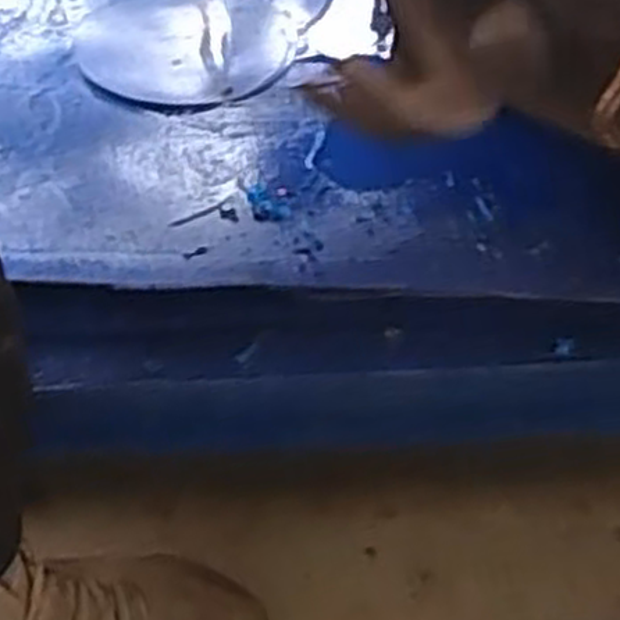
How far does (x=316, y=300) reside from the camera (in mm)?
611

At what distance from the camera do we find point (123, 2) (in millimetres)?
835

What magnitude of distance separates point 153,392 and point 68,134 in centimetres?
22.4

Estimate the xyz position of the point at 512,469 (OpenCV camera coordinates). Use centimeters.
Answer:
(15.5, 12.2, 79.0)

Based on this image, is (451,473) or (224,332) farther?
(451,473)

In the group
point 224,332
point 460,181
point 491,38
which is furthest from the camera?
point 460,181

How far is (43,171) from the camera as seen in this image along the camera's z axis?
0.688 metres

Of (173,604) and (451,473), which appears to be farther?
(451,473)

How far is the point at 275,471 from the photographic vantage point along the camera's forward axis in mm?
791

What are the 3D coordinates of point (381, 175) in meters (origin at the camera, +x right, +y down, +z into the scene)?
(0.047, -0.088, 0.694)

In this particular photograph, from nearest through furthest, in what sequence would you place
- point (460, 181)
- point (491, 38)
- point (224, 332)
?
1. point (491, 38)
2. point (224, 332)
3. point (460, 181)

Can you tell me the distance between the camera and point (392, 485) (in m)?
0.784

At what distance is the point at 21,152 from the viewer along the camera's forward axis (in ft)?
2.299

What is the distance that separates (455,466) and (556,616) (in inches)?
5.55

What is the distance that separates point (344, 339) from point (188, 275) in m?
0.098

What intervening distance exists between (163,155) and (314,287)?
176 millimetres

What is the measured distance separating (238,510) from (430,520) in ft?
0.471

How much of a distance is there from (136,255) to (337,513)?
264 mm

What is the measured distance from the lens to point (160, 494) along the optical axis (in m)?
0.772

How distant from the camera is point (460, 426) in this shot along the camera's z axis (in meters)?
0.614

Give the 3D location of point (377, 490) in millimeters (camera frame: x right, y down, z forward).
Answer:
(51, 137, 782)

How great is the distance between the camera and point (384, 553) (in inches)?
29.26
